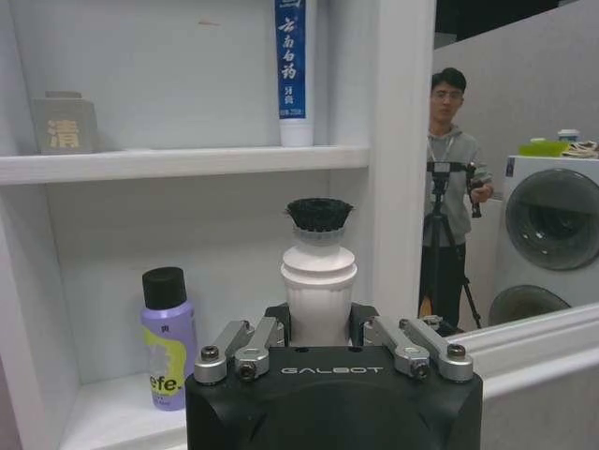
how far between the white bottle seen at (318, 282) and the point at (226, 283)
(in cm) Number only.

22.3

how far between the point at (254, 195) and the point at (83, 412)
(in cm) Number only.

25.0

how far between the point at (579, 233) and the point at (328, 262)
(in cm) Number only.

152.3

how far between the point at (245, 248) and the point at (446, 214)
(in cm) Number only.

185.4

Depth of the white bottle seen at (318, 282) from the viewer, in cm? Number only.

19.0

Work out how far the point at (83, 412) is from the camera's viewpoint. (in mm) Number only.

324

